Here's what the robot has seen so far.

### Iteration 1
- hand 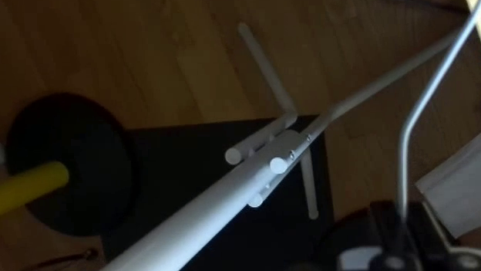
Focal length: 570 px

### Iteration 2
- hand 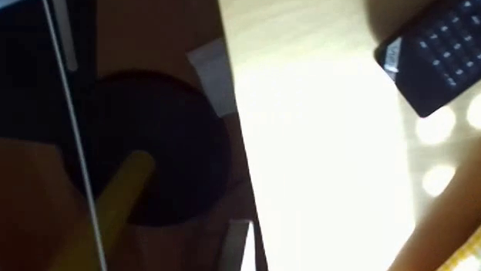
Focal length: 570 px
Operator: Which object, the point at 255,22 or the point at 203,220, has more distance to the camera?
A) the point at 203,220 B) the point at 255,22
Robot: A)
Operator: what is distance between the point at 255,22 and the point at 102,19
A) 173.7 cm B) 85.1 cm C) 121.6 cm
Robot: B)
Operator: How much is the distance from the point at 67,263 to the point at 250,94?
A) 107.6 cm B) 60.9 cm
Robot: B)
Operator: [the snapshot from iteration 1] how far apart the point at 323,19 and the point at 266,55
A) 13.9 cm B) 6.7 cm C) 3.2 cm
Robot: A)
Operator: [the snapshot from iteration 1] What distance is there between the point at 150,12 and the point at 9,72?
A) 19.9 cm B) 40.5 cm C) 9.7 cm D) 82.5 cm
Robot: B)
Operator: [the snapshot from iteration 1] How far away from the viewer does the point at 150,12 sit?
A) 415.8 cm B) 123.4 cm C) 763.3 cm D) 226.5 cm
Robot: B)
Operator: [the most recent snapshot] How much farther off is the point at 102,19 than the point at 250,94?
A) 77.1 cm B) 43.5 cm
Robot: A)
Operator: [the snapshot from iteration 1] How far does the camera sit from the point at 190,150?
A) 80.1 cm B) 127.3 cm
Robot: B)
